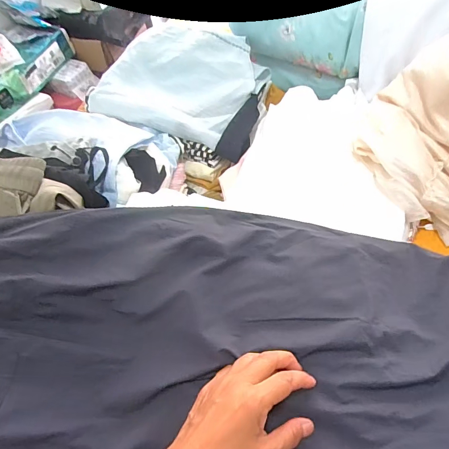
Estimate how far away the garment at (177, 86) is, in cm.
64.0
